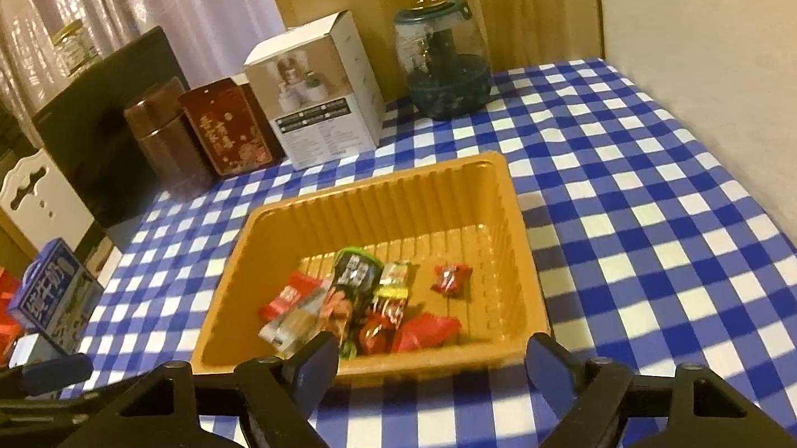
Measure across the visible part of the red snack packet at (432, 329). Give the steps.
Physical size ≈ 4.6 cm
Opposite edges: (396, 335), (460, 325)
Apparent size = √((460 - 396)² + (335 - 325)²) = 65 px
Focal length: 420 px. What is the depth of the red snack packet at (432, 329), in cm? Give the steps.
Depth = focal length · physical size / apparent size = 420 · 4.6 / 65 = 29.7 cm
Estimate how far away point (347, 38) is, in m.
0.519
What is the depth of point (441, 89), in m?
0.529
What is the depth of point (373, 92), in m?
0.595
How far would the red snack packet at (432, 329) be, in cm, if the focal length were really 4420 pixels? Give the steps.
Depth = focal length · physical size / apparent size = 4420 · 4.6 / 65 = 312.8 cm
